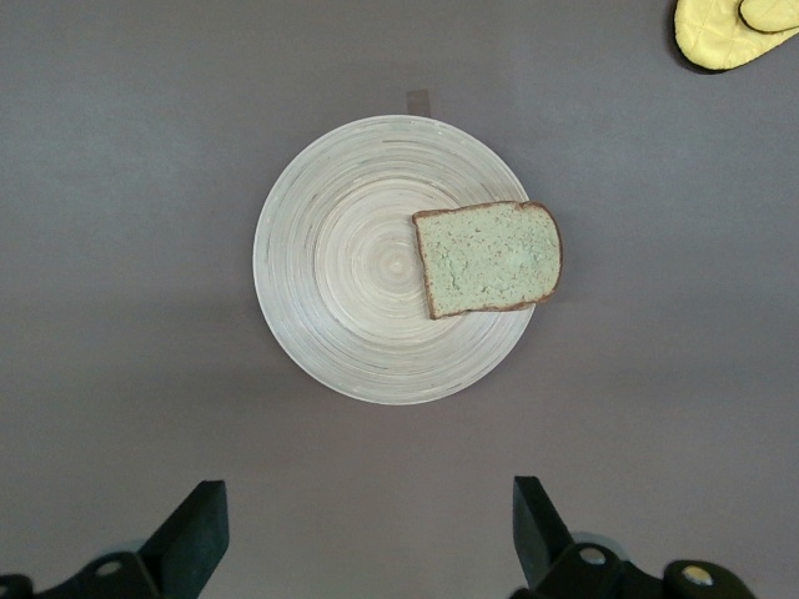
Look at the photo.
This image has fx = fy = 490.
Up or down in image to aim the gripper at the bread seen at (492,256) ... Up
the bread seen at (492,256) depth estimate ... 49.3 cm
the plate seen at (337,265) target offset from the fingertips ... Left: 6.3 cm, up: 7.3 cm and forward: 37.8 cm
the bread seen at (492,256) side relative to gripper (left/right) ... Right
